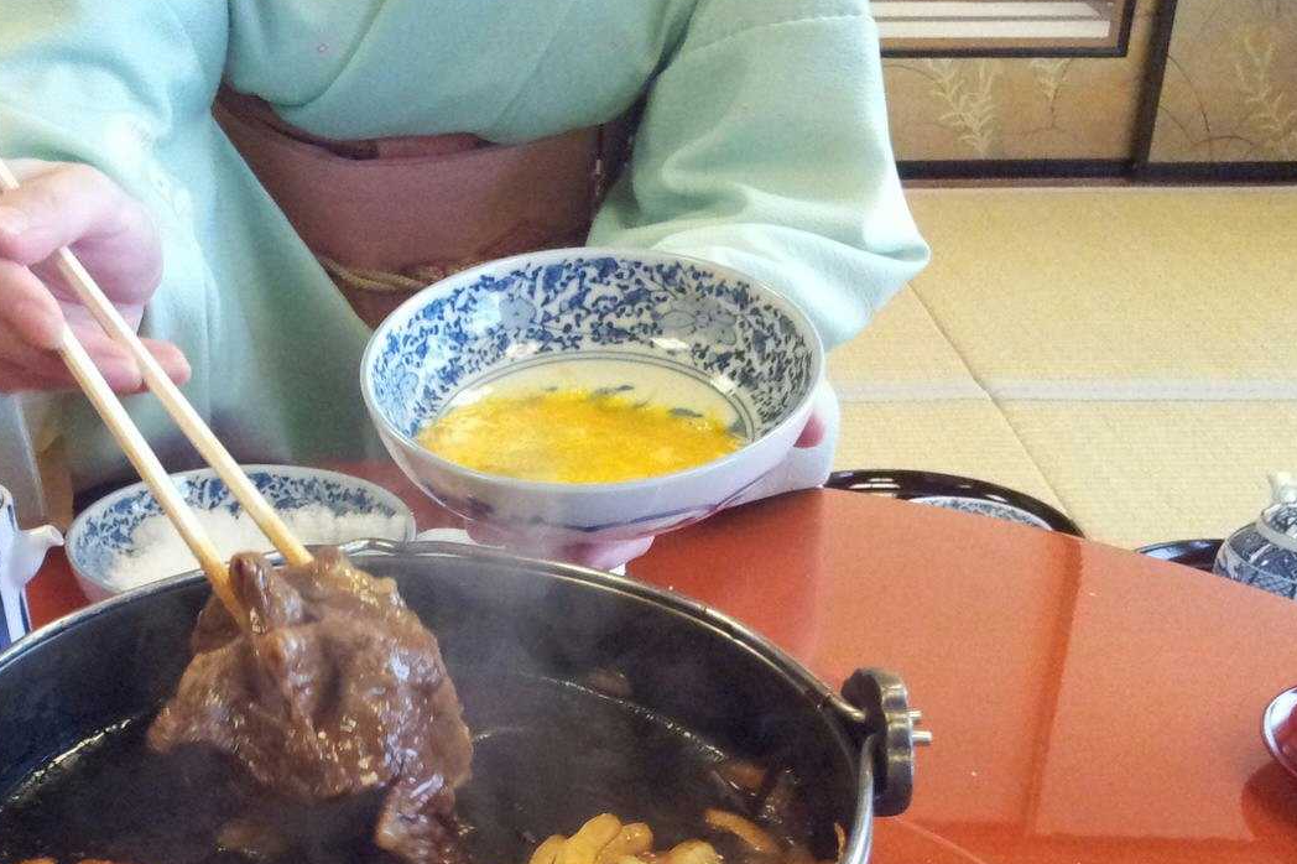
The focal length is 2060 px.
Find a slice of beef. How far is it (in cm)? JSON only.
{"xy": [332, 702], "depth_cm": 54.4}
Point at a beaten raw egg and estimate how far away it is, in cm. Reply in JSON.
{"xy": [577, 435], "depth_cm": 68.2}
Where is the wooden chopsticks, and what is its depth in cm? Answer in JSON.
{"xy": [102, 388], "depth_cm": 58.8}
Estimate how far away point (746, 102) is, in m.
0.820
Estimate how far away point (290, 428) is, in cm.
95.3
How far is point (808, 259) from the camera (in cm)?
78.6
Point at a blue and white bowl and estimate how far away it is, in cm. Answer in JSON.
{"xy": [597, 348], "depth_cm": 72.6}
